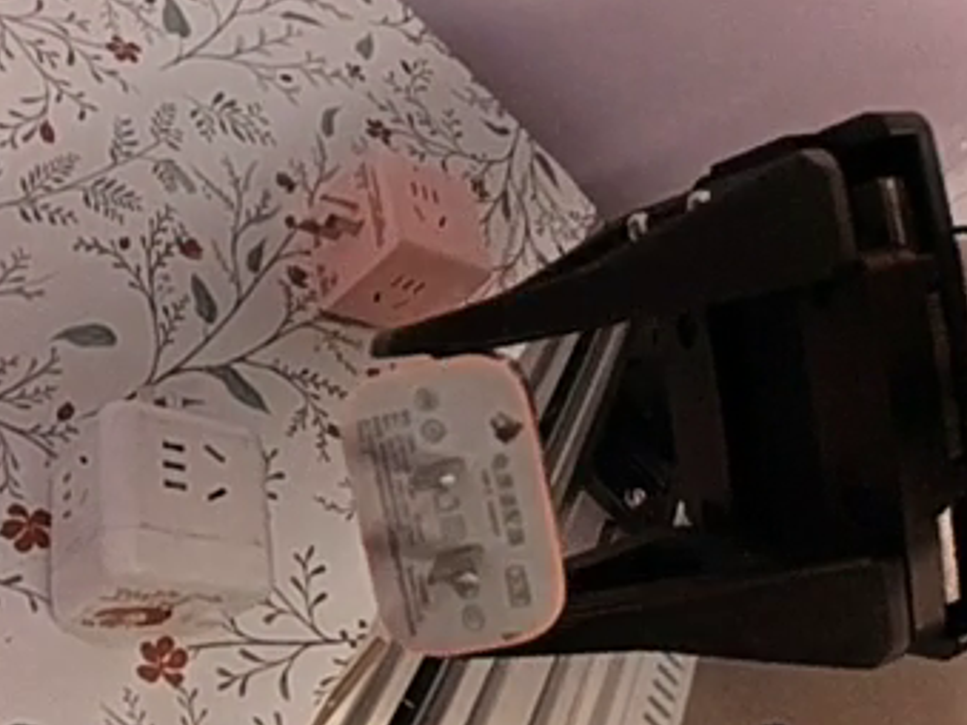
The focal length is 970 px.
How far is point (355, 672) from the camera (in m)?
0.357
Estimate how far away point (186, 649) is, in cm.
31.1
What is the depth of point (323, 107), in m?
0.535
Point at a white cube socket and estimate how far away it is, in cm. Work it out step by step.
Position in the image: (443, 446)
Edge pixels: (425, 360), (483, 648)
Size in pixels = √((483 − 425)² + (648 − 360)²) = 294 px
Physical size ≈ 4.2 cm
Depth = focal length × physical size ÷ size in pixels = 970 × 4.2 ÷ 294 = 13.9 cm
